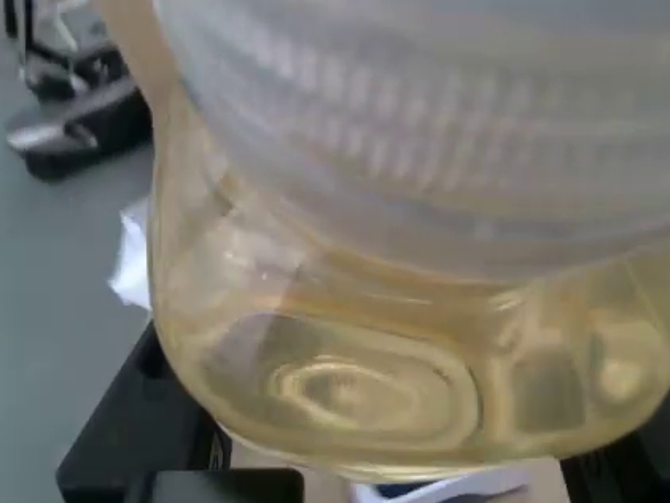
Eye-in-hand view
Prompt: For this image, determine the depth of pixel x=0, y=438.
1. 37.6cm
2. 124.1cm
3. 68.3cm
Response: 2

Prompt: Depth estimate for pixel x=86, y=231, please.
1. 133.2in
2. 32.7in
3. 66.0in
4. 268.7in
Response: 3

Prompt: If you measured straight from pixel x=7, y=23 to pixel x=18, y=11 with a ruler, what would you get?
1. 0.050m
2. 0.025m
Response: 1

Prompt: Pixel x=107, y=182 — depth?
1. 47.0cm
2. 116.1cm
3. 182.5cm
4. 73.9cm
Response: 3

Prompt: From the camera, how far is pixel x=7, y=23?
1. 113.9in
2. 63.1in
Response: 2

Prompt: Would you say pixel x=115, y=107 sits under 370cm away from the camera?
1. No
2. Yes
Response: 2

